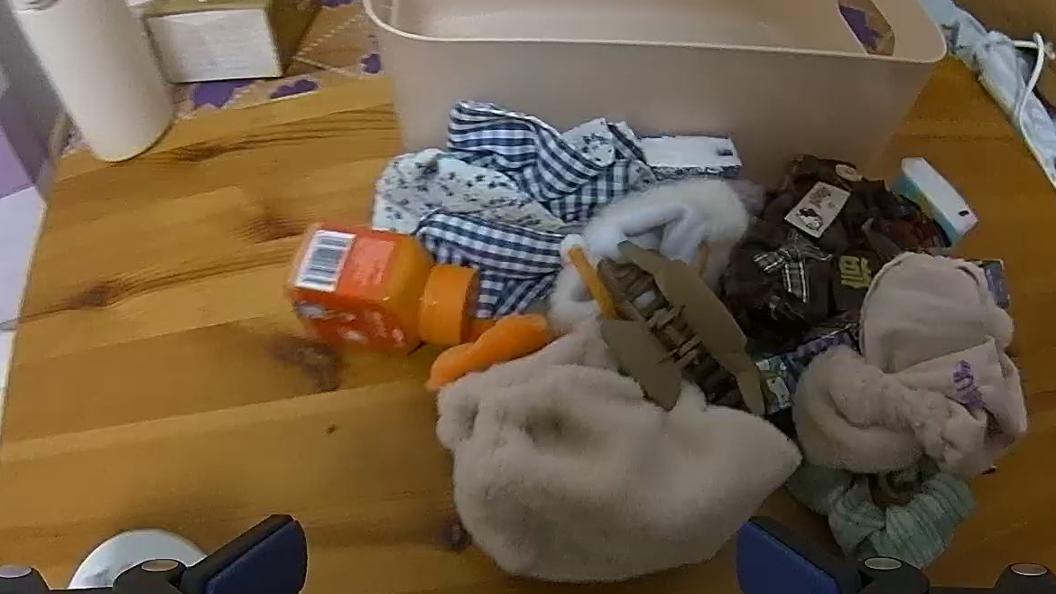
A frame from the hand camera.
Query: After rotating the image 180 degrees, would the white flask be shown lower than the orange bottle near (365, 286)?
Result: yes
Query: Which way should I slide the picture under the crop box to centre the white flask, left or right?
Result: right
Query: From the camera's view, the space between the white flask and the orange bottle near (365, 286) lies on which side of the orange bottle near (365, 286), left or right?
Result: left
